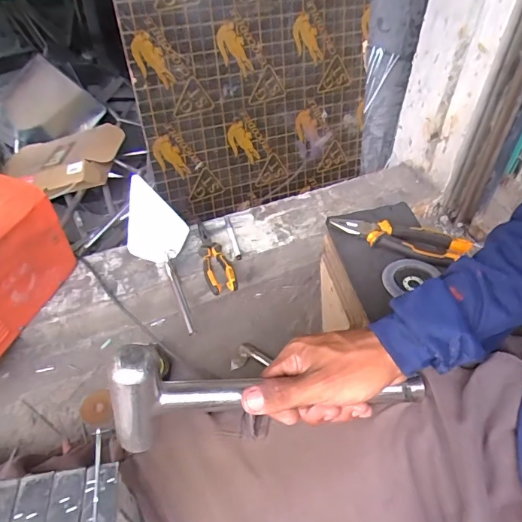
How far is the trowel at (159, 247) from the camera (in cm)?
87.1
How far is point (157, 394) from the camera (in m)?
0.35
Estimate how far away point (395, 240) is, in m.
0.62
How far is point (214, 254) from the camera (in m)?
0.88
